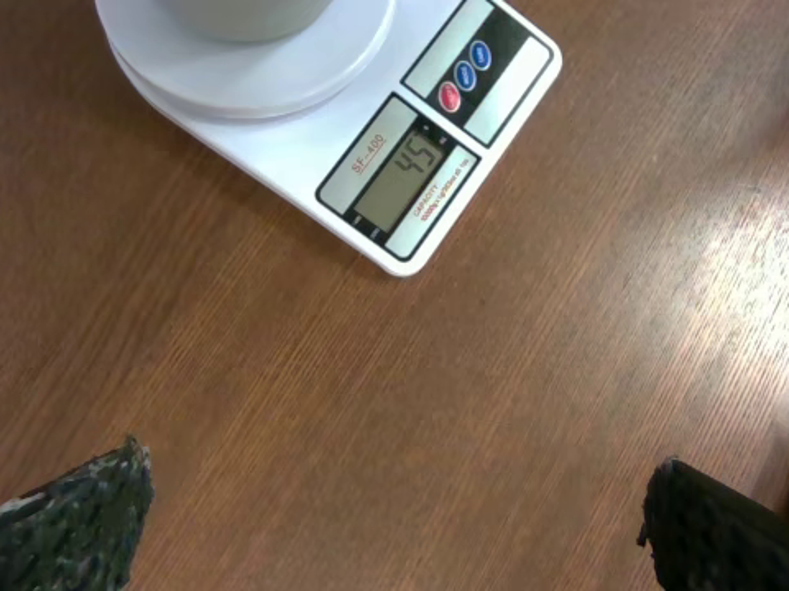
Approach-axis distance from fingertips to the display at column 385, row 199, please. Answer in millimeters. No need to be exact.
Answer:
Roughly 184mm ahead of the tips.
Approach-axis distance from fingertips to the scale at column 367, row 112, please. Answer in millimeters. No need to be exact.
Answer:
Roughly 206mm ahead of the tips.
How far must the arm move sideways so the gripper is aligned with the display at column 385, row 199 in millimeters? No need to be exact.
Answer:
Should be 10mm left.
pointing line of jaws within 20mm of the scale at column 367, row 112
Write 1 for yes and 0 for no.
Answer:
0
